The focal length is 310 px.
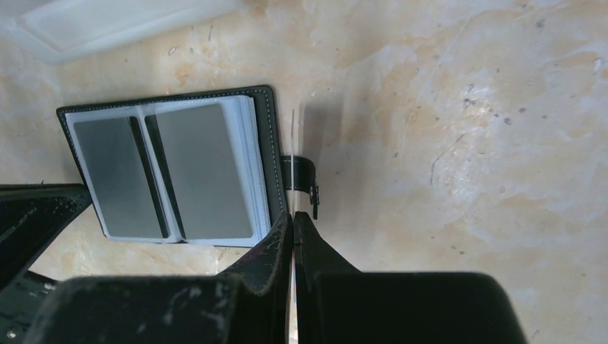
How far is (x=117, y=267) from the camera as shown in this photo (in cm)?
25.9

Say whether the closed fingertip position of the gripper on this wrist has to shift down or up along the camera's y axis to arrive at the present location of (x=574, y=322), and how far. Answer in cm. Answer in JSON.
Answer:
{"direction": "down", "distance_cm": 6.3}

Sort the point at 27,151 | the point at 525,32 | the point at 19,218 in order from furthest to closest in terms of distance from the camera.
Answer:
the point at 27,151 → the point at 19,218 → the point at 525,32

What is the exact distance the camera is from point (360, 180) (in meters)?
0.18

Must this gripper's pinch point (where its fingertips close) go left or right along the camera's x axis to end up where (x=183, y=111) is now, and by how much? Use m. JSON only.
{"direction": "left", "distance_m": 0.067}

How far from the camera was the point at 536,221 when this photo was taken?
160mm

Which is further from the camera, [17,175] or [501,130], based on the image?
[17,175]

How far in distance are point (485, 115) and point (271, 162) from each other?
11.6 cm

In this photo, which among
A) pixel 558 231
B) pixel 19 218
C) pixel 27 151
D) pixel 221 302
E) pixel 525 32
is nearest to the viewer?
pixel 221 302

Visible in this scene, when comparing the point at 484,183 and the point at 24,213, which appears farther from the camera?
the point at 24,213

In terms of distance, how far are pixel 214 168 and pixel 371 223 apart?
0.10 meters

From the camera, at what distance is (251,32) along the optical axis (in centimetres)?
16.8

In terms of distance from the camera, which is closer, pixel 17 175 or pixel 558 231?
pixel 558 231

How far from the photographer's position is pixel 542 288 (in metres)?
0.17

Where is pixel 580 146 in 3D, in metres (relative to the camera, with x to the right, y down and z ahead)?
(0.130, -0.013, 0.144)

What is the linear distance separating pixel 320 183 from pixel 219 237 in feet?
0.26

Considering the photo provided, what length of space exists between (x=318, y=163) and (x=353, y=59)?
0.195ft

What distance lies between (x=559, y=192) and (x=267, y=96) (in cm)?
15.9

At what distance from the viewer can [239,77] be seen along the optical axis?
177 millimetres

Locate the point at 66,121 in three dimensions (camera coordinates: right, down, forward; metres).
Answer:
(-0.165, -0.036, 0.212)

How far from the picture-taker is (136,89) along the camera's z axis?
198mm

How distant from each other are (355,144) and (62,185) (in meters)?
0.21

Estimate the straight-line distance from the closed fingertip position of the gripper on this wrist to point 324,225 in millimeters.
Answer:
49

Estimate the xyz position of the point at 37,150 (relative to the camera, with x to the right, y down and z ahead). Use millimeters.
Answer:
(-208, -18, 239)

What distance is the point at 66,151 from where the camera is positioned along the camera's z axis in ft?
0.76

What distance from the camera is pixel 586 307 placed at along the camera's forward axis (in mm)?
167

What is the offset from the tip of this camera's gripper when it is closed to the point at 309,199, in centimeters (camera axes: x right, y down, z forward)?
(0.7, -0.5, 4.2)
